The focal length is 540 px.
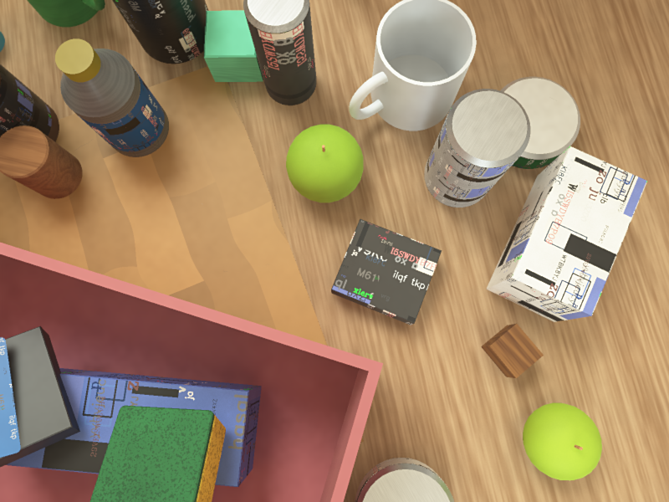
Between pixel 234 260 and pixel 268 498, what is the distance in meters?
0.218

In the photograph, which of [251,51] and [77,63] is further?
[251,51]

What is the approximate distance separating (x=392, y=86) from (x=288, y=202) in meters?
0.149

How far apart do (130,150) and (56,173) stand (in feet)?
0.227

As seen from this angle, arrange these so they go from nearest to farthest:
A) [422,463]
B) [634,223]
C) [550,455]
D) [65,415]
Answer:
[65,415] → [550,455] → [422,463] → [634,223]

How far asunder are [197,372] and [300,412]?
0.334ft

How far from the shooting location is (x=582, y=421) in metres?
0.443

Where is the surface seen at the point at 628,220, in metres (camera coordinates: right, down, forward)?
(0.243, -0.025, 0.445)

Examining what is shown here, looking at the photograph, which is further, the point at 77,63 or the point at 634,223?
the point at 634,223

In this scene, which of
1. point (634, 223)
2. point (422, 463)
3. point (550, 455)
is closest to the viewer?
point (550, 455)

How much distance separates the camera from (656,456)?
0.485 meters

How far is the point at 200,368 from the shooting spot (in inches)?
19.67

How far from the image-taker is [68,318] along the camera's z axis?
51.0 cm

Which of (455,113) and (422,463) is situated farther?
(422,463)

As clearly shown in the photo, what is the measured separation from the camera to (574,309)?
0.439 meters

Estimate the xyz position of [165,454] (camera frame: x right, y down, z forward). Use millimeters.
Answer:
(-116, 140, 370)

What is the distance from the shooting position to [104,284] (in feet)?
1.138

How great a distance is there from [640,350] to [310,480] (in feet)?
1.072

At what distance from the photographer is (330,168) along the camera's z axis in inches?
18.63

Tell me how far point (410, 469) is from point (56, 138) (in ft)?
1.529

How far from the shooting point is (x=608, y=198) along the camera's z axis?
1.474 feet

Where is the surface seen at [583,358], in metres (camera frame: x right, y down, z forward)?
(0.232, 0.100, 0.502)

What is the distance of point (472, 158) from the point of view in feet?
1.358
